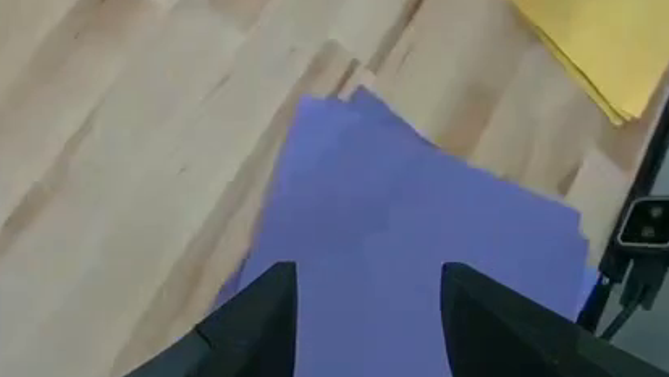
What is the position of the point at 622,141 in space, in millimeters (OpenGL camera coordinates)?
(238, 39, -438)

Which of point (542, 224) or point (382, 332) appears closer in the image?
point (382, 332)

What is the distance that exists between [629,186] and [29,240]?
1.438ft

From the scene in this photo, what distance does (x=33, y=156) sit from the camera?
0.279 m

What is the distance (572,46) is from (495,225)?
167 mm

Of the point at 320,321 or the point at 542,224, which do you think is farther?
the point at 542,224

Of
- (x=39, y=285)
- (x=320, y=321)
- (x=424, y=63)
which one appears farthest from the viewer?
(x=424, y=63)

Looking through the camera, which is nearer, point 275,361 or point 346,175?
point 275,361

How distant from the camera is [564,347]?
69 mm

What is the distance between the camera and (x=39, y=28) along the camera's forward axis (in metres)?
0.286

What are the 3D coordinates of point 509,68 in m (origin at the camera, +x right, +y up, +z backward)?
(0.133, 0.091, -0.404)

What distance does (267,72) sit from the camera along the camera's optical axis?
333 millimetres

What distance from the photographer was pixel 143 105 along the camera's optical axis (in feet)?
0.993

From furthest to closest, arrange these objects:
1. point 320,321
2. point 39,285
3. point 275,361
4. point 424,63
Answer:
point 424,63
point 320,321
point 39,285
point 275,361

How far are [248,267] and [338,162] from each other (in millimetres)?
90

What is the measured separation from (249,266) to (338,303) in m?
0.063

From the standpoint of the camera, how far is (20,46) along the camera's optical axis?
282 millimetres

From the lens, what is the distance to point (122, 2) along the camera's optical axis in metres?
0.305

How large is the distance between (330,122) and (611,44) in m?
0.266

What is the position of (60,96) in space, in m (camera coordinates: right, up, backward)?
(-0.154, 0.052, -0.287)

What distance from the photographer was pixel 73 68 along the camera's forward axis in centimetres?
29.1

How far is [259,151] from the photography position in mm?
326

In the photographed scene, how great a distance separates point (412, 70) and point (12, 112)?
25.3cm
